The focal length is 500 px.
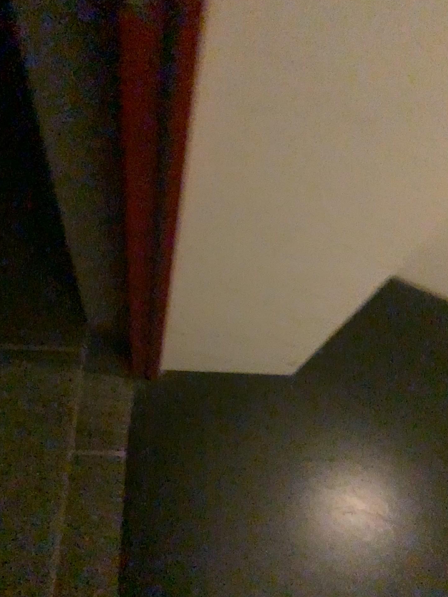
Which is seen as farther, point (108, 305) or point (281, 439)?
point (281, 439)

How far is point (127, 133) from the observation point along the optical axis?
492mm

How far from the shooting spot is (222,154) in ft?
1.57

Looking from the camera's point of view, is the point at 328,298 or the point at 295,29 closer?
the point at 295,29

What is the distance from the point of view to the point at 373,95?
1.35ft

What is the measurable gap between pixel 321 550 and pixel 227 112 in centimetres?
92

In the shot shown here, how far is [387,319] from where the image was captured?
128 centimetres

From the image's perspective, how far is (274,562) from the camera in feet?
3.29

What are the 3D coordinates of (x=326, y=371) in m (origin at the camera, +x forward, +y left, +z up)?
(1.18, -0.24, -0.17)

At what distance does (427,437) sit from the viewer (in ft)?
3.80

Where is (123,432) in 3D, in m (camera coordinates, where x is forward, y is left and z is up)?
(1.06, 0.21, -0.29)

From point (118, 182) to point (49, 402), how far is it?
0.63 metres

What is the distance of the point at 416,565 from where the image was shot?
104 cm

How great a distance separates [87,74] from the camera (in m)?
0.49

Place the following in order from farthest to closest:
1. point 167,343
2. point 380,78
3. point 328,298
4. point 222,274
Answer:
1. point 167,343
2. point 328,298
3. point 222,274
4. point 380,78

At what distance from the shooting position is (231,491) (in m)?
1.05

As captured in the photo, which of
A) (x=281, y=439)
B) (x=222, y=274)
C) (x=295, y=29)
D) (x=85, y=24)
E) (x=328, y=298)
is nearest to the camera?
(x=295, y=29)

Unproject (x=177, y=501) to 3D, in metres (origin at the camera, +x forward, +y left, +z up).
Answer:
(1.02, 0.09, -0.41)

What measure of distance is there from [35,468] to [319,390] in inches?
25.0

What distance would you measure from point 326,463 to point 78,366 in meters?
0.59

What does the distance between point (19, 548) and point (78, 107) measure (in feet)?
2.72

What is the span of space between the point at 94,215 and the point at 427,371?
3.06 ft

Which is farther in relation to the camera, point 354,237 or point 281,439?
point 281,439
